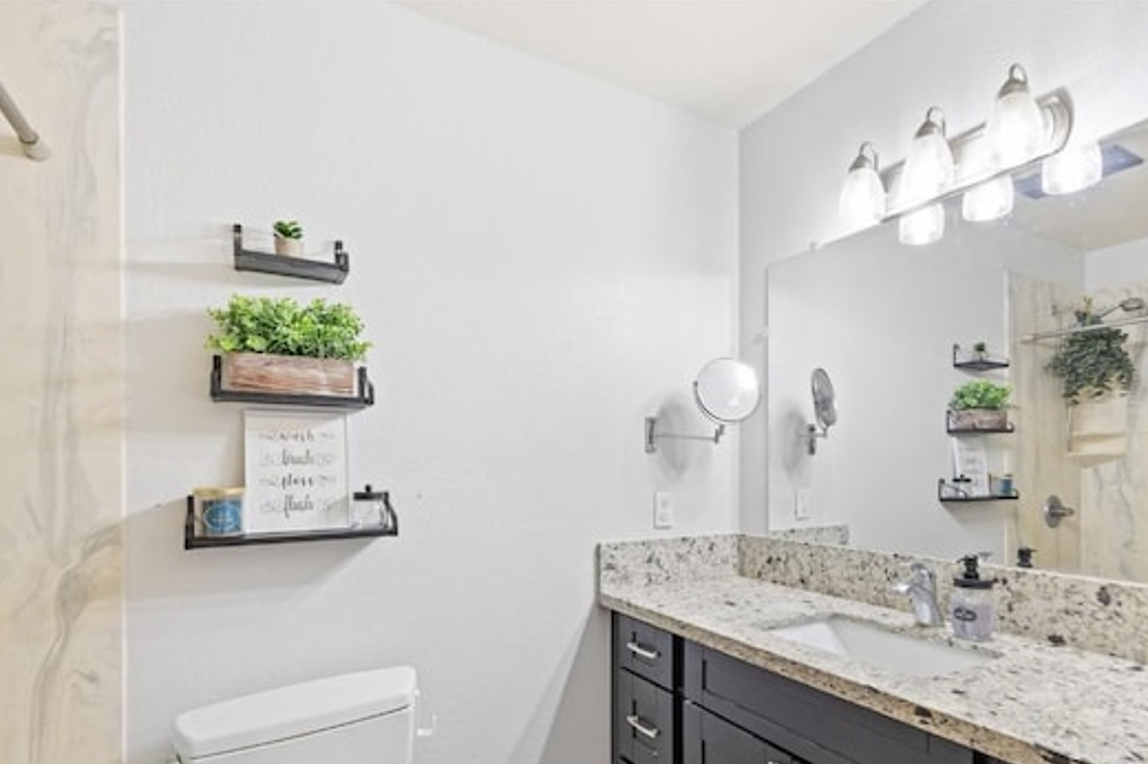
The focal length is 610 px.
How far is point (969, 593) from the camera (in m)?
1.396
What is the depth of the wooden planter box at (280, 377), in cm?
136.0
